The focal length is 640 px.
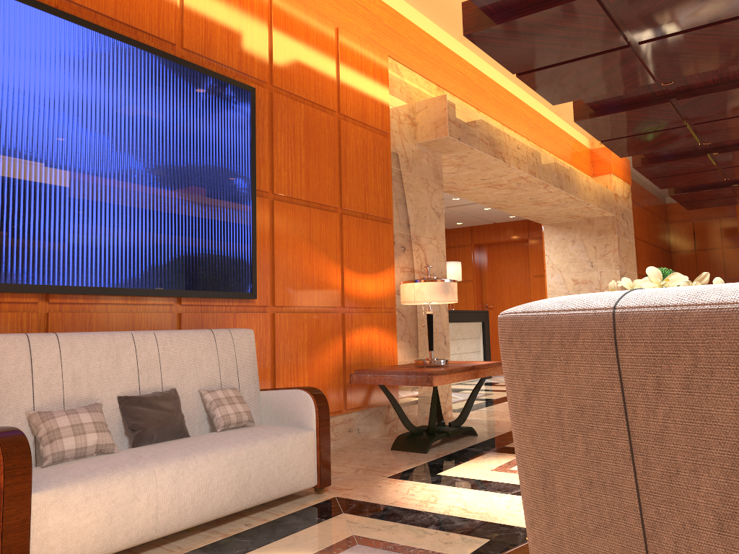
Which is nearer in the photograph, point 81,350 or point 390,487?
point 81,350

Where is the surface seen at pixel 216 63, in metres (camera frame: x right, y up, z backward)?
(-1.01, 1.24, -4.24)

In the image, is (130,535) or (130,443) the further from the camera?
(130,443)

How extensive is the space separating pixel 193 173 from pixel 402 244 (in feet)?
8.34

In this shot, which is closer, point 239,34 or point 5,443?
point 5,443

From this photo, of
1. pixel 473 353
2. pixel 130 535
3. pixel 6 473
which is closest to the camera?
pixel 6 473

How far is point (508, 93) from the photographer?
27.8 feet

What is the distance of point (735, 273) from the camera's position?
16081 mm

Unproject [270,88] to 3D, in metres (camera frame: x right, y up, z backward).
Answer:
(-0.72, 1.19, -4.65)

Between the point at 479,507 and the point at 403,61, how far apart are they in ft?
14.4

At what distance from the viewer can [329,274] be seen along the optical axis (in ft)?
16.3

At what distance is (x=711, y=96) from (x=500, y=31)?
3089 millimetres

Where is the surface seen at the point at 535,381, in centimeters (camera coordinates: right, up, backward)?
(22, -18, -86)

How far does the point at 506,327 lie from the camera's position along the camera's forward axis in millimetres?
899

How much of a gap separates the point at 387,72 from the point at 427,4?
1105 millimetres

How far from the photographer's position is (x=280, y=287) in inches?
178

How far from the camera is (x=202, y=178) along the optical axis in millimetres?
3952

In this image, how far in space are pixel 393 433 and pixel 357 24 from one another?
3612 mm

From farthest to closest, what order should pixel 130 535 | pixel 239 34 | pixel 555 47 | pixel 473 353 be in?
1. pixel 473 353
2. pixel 555 47
3. pixel 239 34
4. pixel 130 535

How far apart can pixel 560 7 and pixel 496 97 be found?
330 cm

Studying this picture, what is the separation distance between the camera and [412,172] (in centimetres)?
626

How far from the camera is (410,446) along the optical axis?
15.6 feet

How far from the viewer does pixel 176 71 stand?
152 inches
